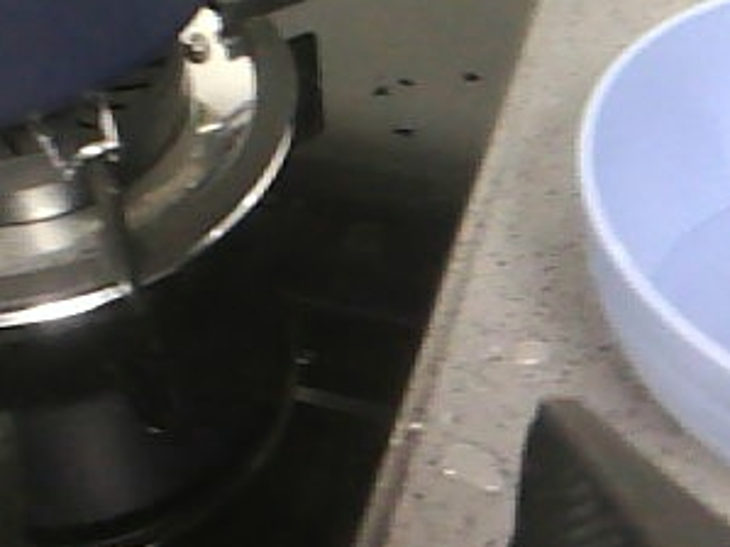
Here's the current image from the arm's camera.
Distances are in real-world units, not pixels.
Q: How far is the spot at x=504, y=103 from the spot at x=638, y=133?
A: 9.0 cm.
Q: How far away does the spot at x=62, y=167 sit from the point where this was shot?
A: 30.4 cm.
Q: Depth check: is the spot at x=638, y=133 in front of the spot at x=504, y=103 from the camera's point of view? True or false?
A: True.
Q: how far away is the spot at x=113, y=343 from the camera in this shot
A: 33.0 cm.
Q: Can you tell how far the spot at x=130, y=482 is from the camera?
A: 30.2 cm.
